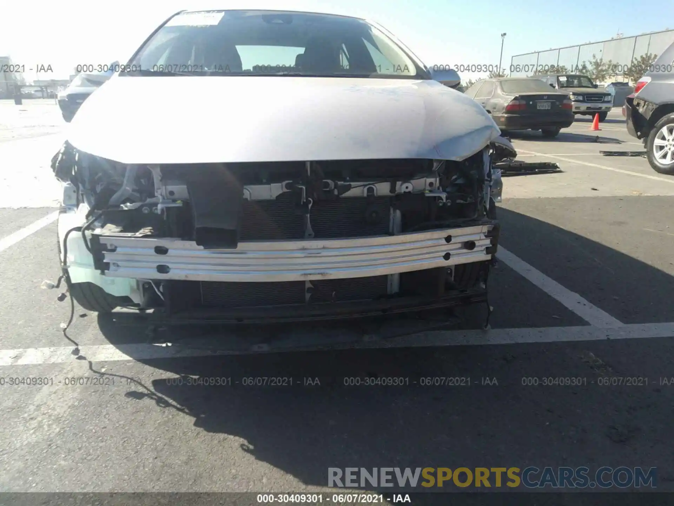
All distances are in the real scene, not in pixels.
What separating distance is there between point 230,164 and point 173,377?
127 cm

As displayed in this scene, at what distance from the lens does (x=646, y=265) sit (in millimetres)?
4328

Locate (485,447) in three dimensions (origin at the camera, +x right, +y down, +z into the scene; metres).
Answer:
(0.66, 0.86, 2.21)

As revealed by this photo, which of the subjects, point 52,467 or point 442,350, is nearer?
point 52,467

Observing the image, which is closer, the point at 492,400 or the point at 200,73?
the point at 492,400

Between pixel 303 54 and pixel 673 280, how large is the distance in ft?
11.2

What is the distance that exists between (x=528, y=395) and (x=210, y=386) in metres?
1.66

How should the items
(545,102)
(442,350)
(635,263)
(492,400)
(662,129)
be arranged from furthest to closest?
1. (545,102)
2. (662,129)
3. (635,263)
4. (442,350)
5. (492,400)

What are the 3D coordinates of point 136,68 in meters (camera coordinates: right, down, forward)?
(-1.32, -1.21, 3.29)

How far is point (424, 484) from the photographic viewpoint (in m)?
2.04

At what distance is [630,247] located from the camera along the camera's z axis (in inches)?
188

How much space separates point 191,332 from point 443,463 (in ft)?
4.19

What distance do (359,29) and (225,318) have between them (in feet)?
8.89

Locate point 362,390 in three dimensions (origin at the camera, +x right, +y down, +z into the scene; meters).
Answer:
(0.13, 0.72, 2.62)

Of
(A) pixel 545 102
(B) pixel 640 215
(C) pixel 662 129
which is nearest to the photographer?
(B) pixel 640 215

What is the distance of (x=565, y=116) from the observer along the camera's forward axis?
12391 millimetres

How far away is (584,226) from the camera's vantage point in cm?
544

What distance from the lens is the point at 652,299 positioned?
367 cm

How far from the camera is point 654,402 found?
2.52 metres

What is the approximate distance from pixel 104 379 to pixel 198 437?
77 centimetres

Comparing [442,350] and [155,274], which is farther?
[442,350]

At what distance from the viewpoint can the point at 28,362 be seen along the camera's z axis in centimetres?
285

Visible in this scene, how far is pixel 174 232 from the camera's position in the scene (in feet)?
7.32
